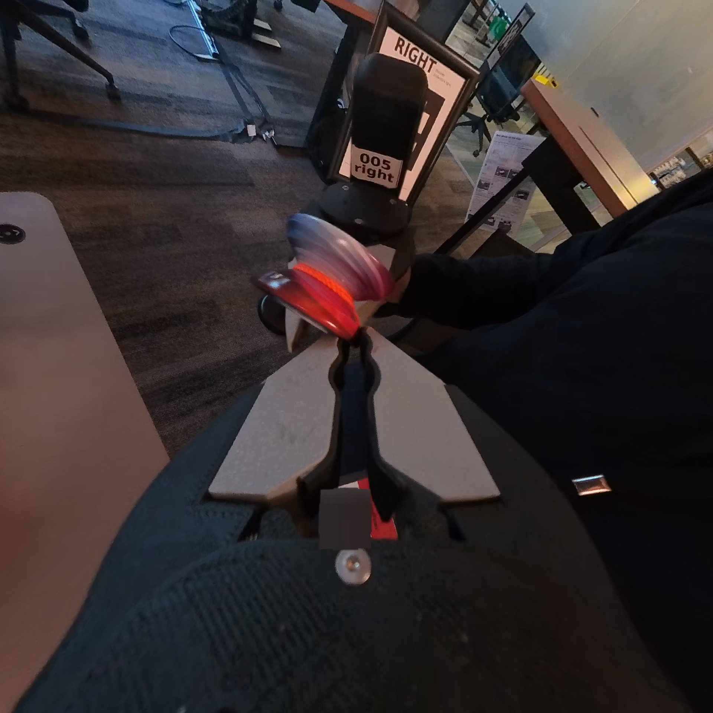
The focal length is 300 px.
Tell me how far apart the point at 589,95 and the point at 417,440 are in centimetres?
351.2

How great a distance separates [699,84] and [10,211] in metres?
3.470

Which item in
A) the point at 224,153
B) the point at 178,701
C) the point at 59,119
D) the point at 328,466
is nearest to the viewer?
the point at 178,701

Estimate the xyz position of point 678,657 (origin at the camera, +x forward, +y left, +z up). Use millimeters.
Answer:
(155, -167, -156)

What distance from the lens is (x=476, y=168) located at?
331.0cm

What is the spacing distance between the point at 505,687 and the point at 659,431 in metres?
0.223

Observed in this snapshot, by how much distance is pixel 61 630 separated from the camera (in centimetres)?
32.6

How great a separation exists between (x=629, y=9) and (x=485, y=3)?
4.222 metres

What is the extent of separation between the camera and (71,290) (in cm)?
44.8

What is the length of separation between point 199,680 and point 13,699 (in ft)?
1.661

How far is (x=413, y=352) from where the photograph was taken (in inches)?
28.12

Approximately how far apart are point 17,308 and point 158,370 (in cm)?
79.1

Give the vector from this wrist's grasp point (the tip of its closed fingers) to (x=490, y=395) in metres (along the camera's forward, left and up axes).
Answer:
(0.108, -0.117, -0.049)

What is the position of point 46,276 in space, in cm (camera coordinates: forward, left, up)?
(43.9, 45.5, 11.8)

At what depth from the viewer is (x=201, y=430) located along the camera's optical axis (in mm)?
1129

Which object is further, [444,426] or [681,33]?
[681,33]

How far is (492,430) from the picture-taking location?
80mm

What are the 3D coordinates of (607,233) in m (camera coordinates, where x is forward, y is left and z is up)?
(0.304, -0.255, 0.125)

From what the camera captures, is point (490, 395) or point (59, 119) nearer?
point (490, 395)

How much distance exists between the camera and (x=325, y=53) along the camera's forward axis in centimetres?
267.3

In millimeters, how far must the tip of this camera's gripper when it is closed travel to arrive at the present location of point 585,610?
124

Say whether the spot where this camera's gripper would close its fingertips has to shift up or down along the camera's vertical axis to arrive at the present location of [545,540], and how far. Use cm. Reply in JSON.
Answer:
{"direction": "down", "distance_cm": 5.0}

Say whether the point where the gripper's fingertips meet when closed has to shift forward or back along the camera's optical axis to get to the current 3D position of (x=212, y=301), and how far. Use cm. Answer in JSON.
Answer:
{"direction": "forward", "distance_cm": 118.4}

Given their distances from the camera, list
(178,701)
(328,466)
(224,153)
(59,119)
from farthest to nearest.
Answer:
(224,153)
(59,119)
(328,466)
(178,701)

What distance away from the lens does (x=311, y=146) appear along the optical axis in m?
1.953

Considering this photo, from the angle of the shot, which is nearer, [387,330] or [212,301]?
[212,301]

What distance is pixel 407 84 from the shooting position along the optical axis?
0.571 feet
